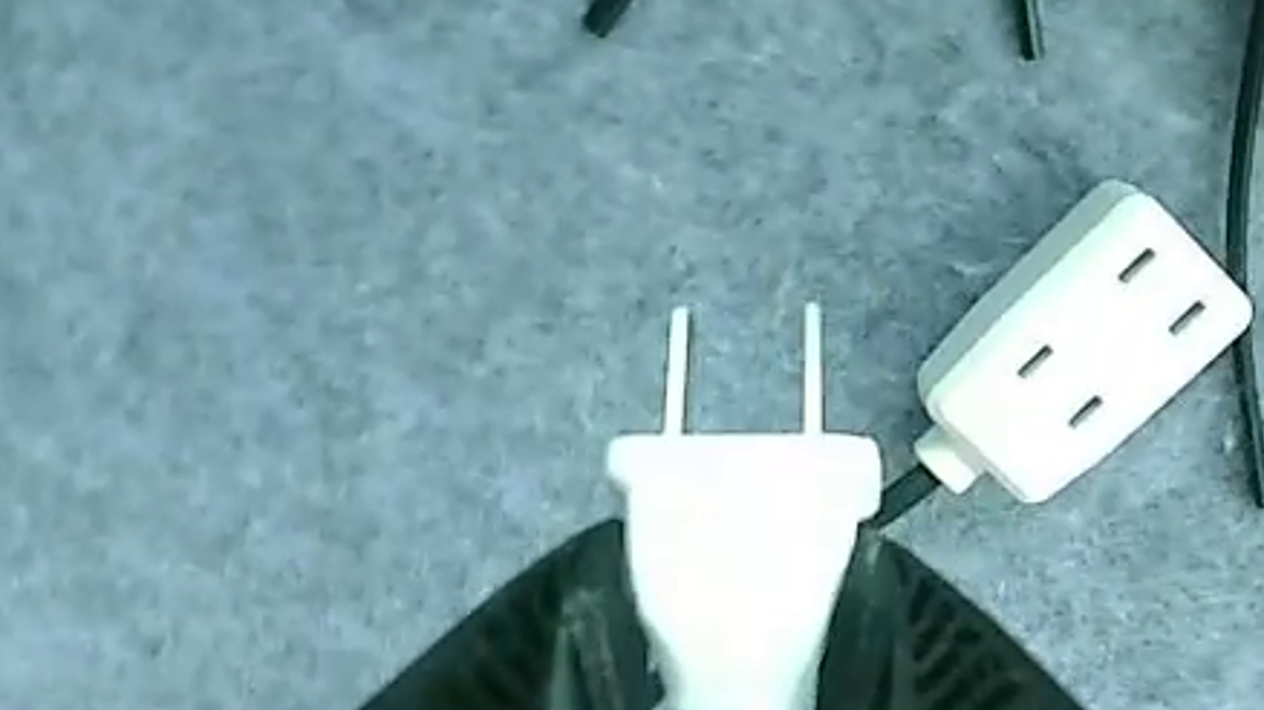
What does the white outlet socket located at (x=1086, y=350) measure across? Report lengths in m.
0.031 meters.

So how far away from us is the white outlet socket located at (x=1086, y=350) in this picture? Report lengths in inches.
7.8 inches.

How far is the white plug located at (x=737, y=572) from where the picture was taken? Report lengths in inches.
4.7 inches.

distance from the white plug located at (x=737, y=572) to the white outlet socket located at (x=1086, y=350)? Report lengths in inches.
3.7 inches.

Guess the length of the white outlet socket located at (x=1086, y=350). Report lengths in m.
0.055 meters.

